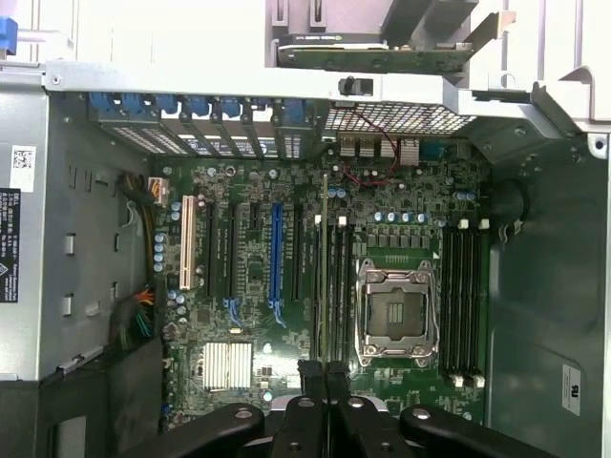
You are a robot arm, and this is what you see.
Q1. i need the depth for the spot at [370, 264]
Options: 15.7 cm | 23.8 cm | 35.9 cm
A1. 35.9 cm

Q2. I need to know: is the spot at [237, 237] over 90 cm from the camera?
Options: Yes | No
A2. No

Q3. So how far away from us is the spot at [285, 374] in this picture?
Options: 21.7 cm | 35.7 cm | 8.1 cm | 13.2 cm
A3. 35.7 cm

